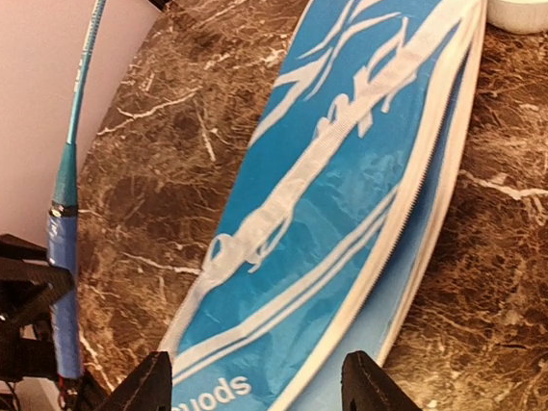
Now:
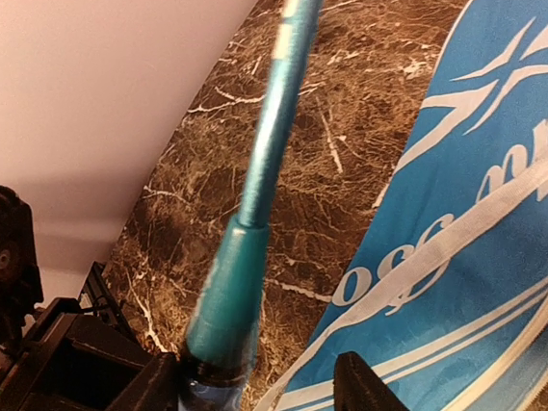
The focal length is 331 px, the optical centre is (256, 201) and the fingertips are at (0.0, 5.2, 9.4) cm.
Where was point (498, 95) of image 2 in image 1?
[330, 59]
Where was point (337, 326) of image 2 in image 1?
[206, 287]
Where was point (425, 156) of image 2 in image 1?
[274, 127]
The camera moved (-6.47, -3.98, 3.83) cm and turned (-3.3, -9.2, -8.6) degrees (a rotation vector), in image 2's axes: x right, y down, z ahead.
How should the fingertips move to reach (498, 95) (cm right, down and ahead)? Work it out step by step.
In image 1: (330, 59)
Lens distortion: too large to triangulate
Depth by eye ≈ 19.8 cm
Right of the camera ≈ 18.7 cm
Down from the camera ≈ -8.2 cm
From the fingertips = (right, down, depth) - fingertips = (18.7, -8.2, 19.8) - (0.0, 5.2, 9.4) = (18.7, -13.4, 10.4) cm
Between the fingers? no
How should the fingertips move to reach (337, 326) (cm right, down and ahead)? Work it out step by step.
In image 1: (206, 287)
Lens distortion: too large to triangulate
Depth by eye ≈ 22.1 cm
Right of the camera ≈ 5.8 cm
Down from the camera ≈ 9.0 cm
From the fingertips = (right, down, depth) - fingertips = (5.8, 9.0, 22.1) - (0.0, 5.2, 9.4) = (5.8, 3.8, 12.7) cm
Between the fingers? no
